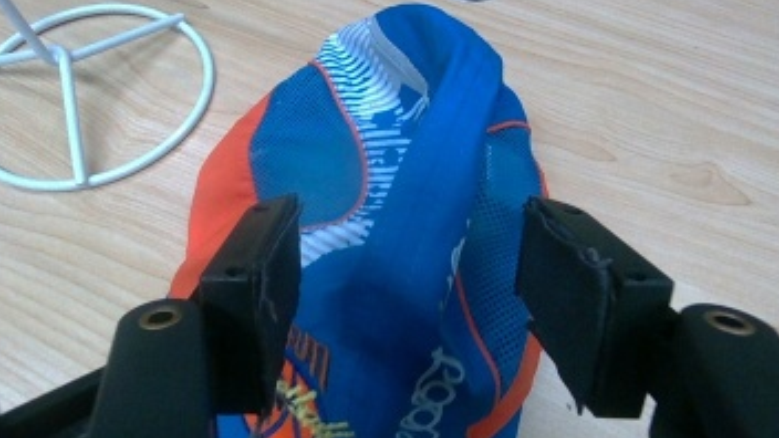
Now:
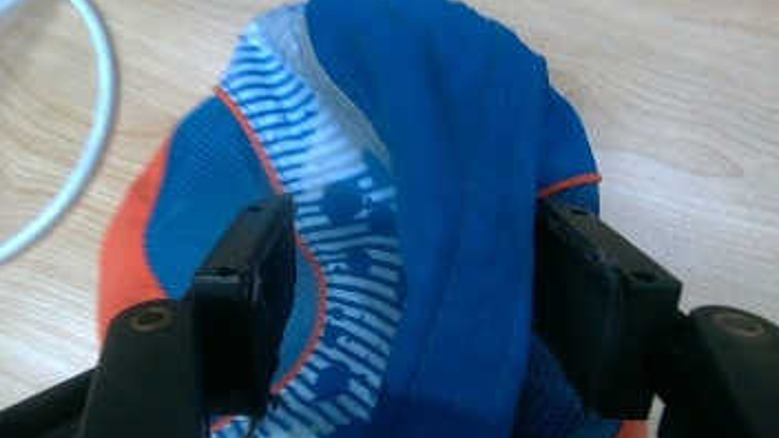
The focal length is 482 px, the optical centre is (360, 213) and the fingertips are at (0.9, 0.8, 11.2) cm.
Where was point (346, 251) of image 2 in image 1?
[384, 148]
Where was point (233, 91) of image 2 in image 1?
[323, 62]
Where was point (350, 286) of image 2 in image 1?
[385, 172]
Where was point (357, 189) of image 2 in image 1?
[393, 115]
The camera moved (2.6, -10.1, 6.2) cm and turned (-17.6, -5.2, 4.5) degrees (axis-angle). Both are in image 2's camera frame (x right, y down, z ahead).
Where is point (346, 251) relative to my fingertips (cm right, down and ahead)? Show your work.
Same point in image 1: (384, 148)
Lens distortion: small
Without the rotation = (384, 148) rotated by (17.6, 5.2, -4.5) degrees = (421, -20)
Shift in y = -20 - 251 = -271 px
Pixels from centre = -20 - 213 = -233 px
Depth = (focal length × move down - pixels from centre × move ahead) / shift = (482 × (-10.1) - (-233) × 6.2) / (-271) = (-4868.2 - (-1444.6)) / (-271) = -3423.6 / (-271) = 12.6 cm
Right of the camera = (x - centre x) × depth / focal length = (346 - 360) × 12.6 / 482 = -0.4 cm
Down from the camera = (y - centre y) × depth / focal length = (251 - 213) × 12.6 / 482 = 1.0 cm
Offset = (right, down, depth) - fingertips = (-0.4, 1.0, 12.6) - (0.9, 0.8, 11.2) = (-1.3, 0.2, 1.4) cm
Is that point where the fingertips would close? maybe
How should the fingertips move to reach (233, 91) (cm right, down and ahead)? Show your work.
Same point in image 1: (323, 62)
Lens distortion: small
Without the rotation = (323, 62) rotated by (17.6, 5.2, -4.5) degrees = (345, -121)
Shift in y = -121 - 91 = -212 px
Pixels from centre = -121 - 213 = -334 px
Depth = (focal length × move down - pixels from centre × move ahead) / shift = (482 × (-10.1) - (-334) × 6.2) / (-212) = (-4868.2 - (-2070.8)) / (-212) = -2797.4 / (-212) = 13.2 cm
Right of the camera = (x - centre x) × depth / focal length = (233 - 360) × 13.2 / 482 = -3.5 cm
Down from the camera = (y - centre y) × depth / focal length = (91 - 213) × 13.2 / 482 = -3.3 cm
Offset = (right, down, depth) - fingertips = (-3.5, -3.3, 13.2) - (0.9, 0.8, 11.2) = (-4.4, -4.1, 2.0) cm
Is that point where the fingertips would close? no
